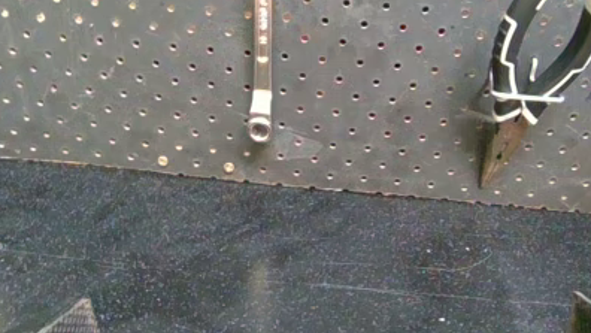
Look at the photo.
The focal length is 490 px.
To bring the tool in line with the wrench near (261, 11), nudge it left.
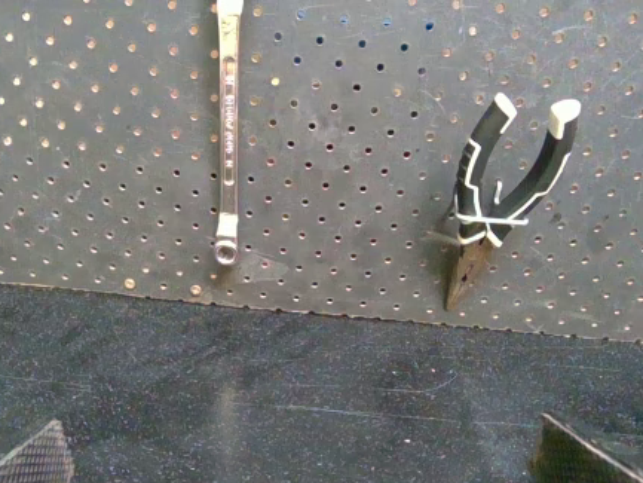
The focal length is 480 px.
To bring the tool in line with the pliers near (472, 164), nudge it right.
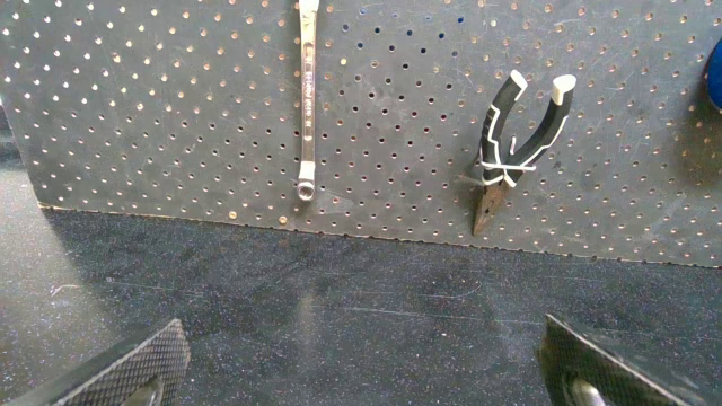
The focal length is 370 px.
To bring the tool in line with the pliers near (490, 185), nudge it right.
